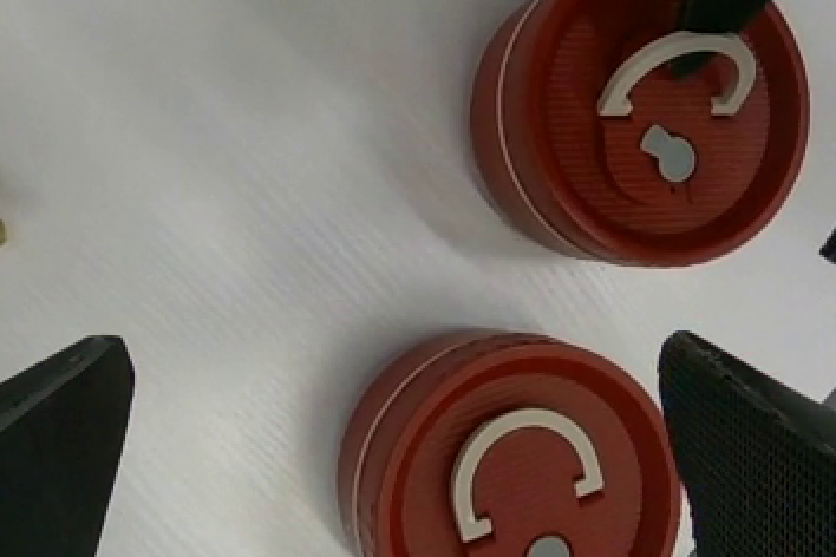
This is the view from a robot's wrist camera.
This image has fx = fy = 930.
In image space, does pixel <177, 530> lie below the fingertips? yes
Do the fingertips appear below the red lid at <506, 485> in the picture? no
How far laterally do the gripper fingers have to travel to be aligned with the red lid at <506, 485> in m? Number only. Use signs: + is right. +0.041
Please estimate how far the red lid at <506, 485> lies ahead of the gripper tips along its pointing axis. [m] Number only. 0.057
